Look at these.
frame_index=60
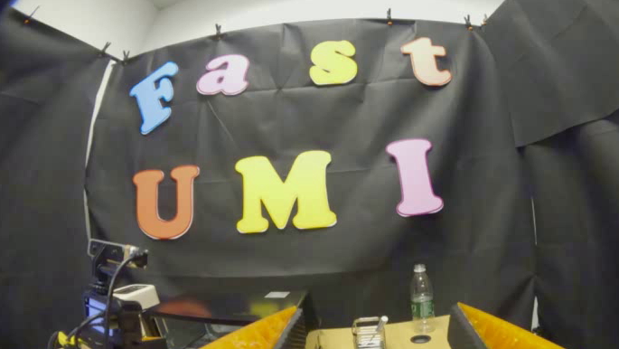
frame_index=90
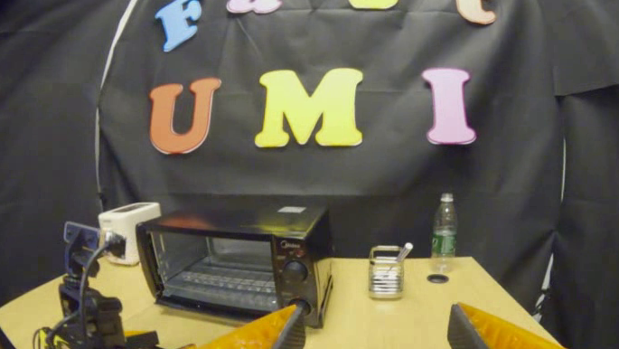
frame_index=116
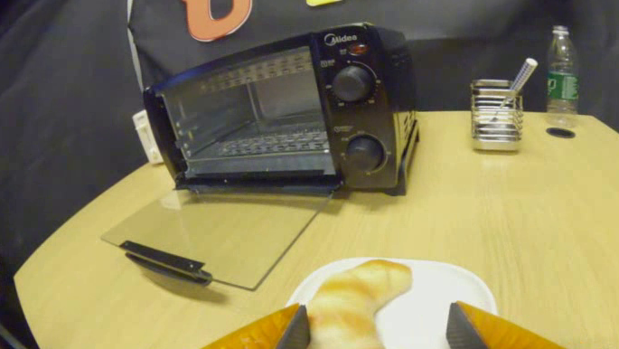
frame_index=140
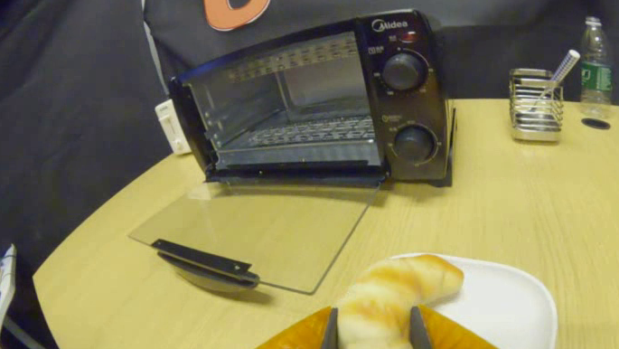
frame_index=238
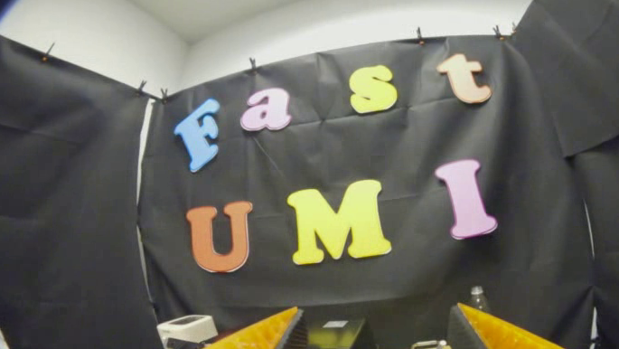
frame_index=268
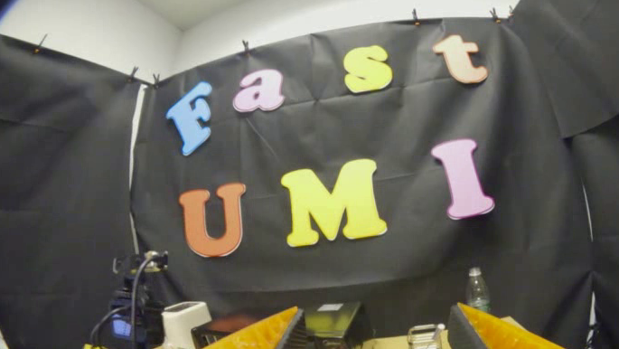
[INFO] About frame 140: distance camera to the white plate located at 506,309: 122 millimetres
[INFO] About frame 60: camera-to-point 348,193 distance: 975 millimetres
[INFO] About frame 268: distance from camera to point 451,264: 796 millimetres
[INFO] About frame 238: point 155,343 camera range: 841 millimetres
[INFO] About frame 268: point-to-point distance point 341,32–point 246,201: 968 millimetres
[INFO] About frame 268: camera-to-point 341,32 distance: 1241 millimetres
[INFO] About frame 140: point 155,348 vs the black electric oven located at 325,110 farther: the black electric oven located at 325,110
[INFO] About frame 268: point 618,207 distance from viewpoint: 450 millimetres
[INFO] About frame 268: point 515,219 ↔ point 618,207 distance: 367 millimetres
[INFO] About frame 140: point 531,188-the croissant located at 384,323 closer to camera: the croissant located at 384,323
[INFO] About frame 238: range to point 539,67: 840 millimetres
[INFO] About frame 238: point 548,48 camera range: 749 millimetres
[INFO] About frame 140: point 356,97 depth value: 472 millimetres
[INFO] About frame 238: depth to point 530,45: 873 millimetres
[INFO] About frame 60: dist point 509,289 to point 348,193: 686 millimetres
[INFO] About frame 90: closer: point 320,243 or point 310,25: point 320,243
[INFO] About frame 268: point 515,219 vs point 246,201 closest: point 515,219
